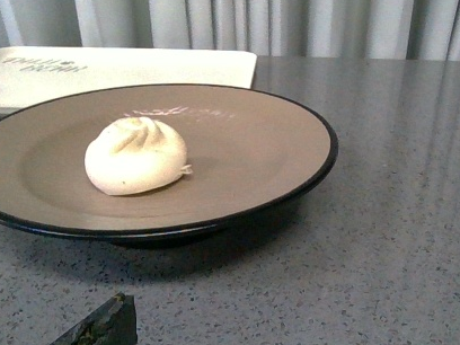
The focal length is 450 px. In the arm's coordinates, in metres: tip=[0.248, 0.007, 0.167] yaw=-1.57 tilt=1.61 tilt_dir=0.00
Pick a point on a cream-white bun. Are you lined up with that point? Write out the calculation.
Cream-white bun: pixel (138, 156)
Spot straight below the gripper: below the picture
Error right in the picture: about -0.083 m
Error up in the picture: about 0.156 m
Picture right, in the arm's axes = (cos(yaw), sin(yaw)) = (cos(-1.57), sin(-1.57)) = (0.001, -1.000)
Picture up, in the arm's axes = (-sin(yaw), cos(yaw)) = (1.000, 0.001)
Move = error right * picture right + error up * picture up = -0.083 * (0.001, -1.000) + 0.156 * (1.000, 0.001) = (0.156, 0.083) m
Target = tip + move = (0.248, 0.007) + (0.156, 0.083) = (0.404, 0.090) m
Length of the move = sqrt(0.156^2 + 0.083^2) = 0.177 m
Lined up (within 0.02 m)? 0.177 >= 0.02, so no
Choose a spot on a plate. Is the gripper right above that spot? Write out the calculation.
Plate: pixel (261, 148)
Spot straight below the gripper: below the picture
Error right in the picture: about -0.017 m
Error up in the picture: about 0.220 m
Picture right, in the arm's axes = (cos(yaw), sin(yaw)) = (cos(-1.57), sin(-1.57)) = (0.001, -1.000)
Picture up, in the arm's axes = (-sin(yaw), cos(yaw)) = (1.000, 0.001)
Move = error right * picture right + error up * picture up = -0.017 * (0.001, -1.000) + 0.220 * (1.000, 0.001) = (0.220, 0.017) m
Target = tip + move = (0.248, 0.007) + (0.220, 0.017) = (0.468, 0.024) m
Length of the move = sqrt(0.220^2 + 0.017^2) = 0.221 m
Lined up (within 0.02 m)? 0.221 >= 0.02, so no
